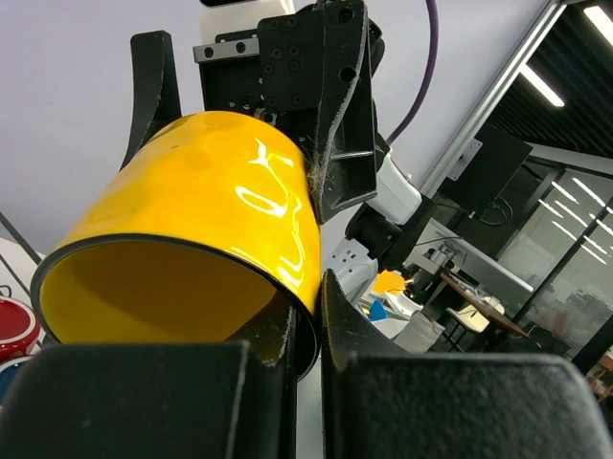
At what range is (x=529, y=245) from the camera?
4.458 metres

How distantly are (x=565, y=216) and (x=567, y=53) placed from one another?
2028 millimetres

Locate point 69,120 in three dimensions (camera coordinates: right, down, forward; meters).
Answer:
(-0.423, -0.193, 0.647)

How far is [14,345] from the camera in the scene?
0.344 meters

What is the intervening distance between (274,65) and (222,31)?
48mm

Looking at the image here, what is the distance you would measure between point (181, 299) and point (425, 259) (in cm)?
97.9

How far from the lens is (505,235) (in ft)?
15.133

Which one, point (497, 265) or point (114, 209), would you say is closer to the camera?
point (114, 209)

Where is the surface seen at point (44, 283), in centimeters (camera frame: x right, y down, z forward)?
(-7.5, 1.5, 10.4)

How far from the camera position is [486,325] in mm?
3627

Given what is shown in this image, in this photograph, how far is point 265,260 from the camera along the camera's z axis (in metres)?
0.100

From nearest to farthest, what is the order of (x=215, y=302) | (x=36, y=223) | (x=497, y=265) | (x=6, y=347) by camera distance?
(x=215, y=302) → (x=6, y=347) → (x=36, y=223) → (x=497, y=265)

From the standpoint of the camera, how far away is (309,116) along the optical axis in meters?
0.218

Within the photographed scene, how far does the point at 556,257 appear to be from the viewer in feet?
13.910

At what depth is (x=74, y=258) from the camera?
118 mm

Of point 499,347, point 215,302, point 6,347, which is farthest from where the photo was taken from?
point 499,347

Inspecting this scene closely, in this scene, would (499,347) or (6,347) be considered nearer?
(6,347)

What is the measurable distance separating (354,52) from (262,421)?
0.564 ft

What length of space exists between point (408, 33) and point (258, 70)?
1.960 feet

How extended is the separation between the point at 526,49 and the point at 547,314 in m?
4.244

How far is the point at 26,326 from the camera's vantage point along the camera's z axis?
0.367m

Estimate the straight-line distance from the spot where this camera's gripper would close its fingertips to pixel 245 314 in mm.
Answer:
31

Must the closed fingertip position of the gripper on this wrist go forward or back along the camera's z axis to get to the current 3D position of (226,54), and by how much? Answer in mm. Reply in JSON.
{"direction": "forward", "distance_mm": 69}

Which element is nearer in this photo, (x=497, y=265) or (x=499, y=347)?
(x=497, y=265)

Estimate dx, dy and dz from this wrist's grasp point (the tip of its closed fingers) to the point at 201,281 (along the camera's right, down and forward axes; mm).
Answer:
(-45, 3, 11)

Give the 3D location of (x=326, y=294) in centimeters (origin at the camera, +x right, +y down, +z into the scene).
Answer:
(0.4, 1.9, 11.5)

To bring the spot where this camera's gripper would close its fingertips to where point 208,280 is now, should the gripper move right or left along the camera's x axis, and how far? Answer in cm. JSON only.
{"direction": "left", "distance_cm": 4.3}
